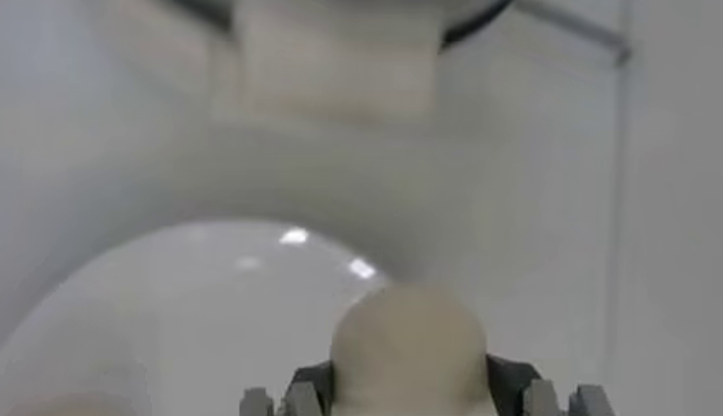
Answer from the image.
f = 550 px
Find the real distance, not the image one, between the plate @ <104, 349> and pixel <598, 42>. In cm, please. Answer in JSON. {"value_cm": 48.7}
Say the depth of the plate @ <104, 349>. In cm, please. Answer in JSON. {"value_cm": 34.2}
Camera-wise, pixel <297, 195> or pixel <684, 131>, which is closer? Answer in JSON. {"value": "pixel <297, 195>"}
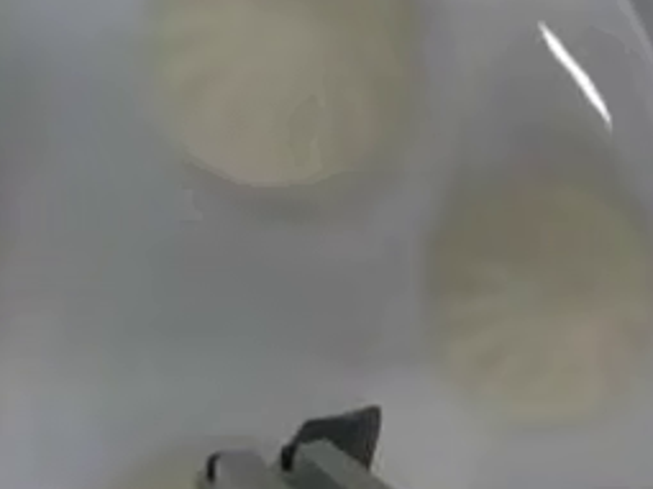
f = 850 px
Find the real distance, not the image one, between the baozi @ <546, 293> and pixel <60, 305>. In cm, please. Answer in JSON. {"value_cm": 14.9}
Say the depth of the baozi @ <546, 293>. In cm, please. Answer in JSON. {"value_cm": 28.2}
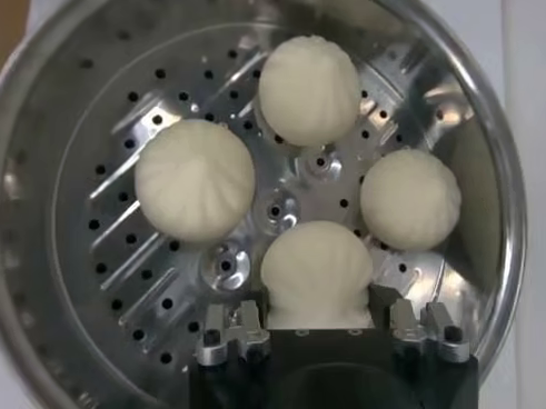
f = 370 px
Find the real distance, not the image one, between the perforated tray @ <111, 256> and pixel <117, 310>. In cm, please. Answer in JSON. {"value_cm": 3.4}
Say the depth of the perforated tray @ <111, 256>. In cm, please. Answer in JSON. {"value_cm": 24.1}
